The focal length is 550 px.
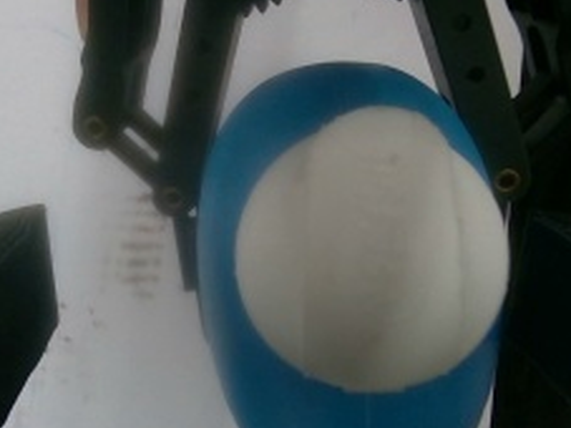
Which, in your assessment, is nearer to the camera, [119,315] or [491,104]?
[491,104]

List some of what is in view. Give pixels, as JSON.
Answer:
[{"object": "cap", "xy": [368, 253]}]

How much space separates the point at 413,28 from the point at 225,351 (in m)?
0.34

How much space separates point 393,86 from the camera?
99 mm

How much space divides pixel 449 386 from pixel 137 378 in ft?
0.99

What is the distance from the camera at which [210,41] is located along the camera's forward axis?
0.11 meters

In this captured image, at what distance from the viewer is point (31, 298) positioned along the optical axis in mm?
91

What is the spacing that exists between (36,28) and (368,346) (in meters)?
0.40

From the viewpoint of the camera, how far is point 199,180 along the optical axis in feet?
0.41

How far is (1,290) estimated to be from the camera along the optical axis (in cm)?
8.0

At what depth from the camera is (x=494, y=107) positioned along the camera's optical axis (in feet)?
0.39

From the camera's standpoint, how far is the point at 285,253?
79mm

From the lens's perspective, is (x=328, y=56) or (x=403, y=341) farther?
(x=328, y=56)

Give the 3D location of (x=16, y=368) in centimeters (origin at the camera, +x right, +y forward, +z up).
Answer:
(-4.5, 8.6, -2.6)

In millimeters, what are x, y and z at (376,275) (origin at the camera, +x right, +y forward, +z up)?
(13, 80, -9)

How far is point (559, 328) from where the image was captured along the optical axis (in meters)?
0.09

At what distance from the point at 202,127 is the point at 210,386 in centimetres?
27.3
